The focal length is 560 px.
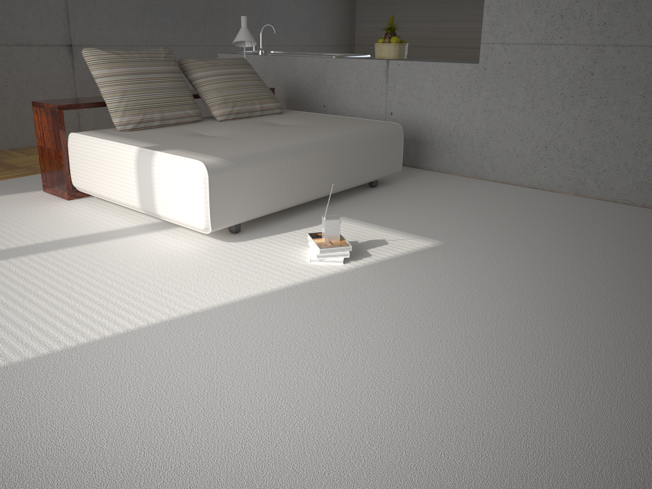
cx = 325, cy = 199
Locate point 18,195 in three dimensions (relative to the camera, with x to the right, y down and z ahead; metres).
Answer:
(-2.38, -0.03, 4.37)

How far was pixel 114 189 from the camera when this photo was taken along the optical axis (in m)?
3.85

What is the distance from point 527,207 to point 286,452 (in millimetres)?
3120

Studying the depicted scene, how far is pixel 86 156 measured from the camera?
3.99m

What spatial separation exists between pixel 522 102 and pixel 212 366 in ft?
11.9

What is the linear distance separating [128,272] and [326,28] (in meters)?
7.72

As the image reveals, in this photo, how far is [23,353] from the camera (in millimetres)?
2214

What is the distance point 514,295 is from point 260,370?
1.36 meters

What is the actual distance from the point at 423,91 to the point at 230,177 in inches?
103

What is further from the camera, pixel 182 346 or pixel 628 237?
pixel 628 237

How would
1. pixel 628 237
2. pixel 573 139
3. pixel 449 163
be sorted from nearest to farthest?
pixel 628 237, pixel 573 139, pixel 449 163

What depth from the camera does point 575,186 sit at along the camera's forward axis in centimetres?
460

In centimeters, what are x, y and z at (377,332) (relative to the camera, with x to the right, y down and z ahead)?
(22, 57, 241)

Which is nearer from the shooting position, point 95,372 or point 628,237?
point 95,372

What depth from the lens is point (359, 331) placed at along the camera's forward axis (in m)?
2.41

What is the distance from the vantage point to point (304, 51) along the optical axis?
9497 mm

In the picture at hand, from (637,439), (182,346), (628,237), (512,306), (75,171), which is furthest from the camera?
(75,171)

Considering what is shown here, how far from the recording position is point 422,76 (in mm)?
5266

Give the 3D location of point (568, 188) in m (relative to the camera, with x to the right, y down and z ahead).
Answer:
(2.00, -0.09, 4.64)

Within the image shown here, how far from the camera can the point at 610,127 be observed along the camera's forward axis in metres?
4.34

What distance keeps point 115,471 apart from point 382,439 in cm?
80

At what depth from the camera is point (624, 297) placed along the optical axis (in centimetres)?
277
